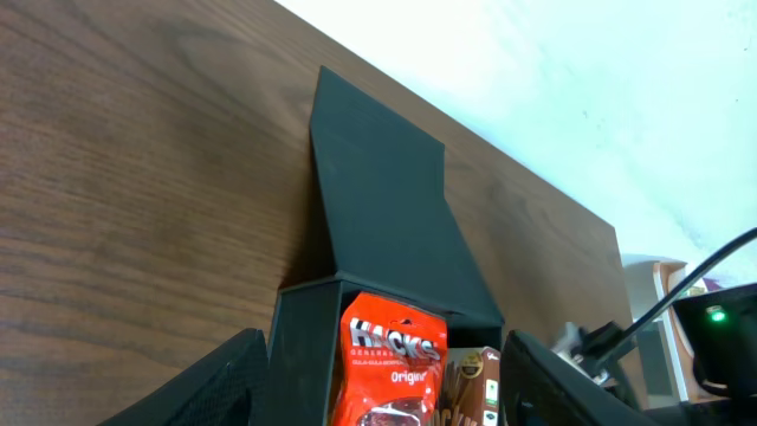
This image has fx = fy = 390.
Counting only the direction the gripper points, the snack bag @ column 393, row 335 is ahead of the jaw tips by 152 millimetres.
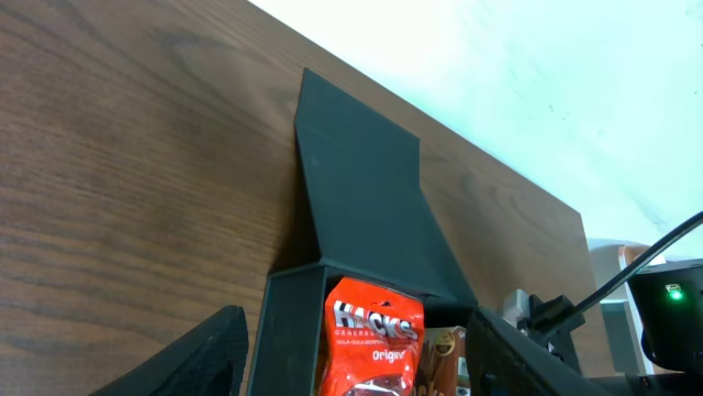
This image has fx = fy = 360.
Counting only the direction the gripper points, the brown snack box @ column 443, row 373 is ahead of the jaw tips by 154 millimetres.
